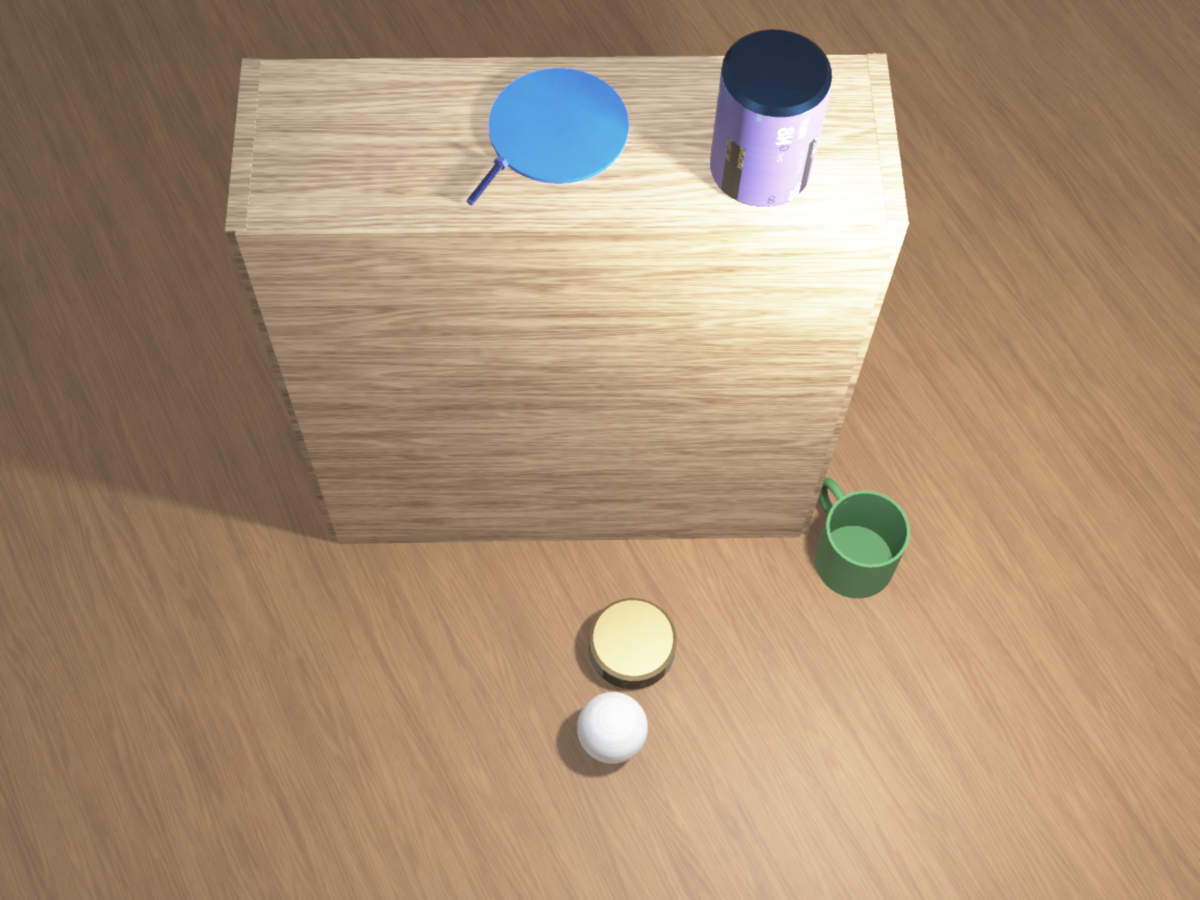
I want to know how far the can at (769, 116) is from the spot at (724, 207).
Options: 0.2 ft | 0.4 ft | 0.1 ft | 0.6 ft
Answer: 0.4 ft
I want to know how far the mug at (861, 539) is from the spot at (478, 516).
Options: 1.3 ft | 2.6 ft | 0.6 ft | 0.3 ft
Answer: 1.3 ft
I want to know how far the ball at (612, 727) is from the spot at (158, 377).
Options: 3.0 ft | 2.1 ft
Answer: 2.1 ft
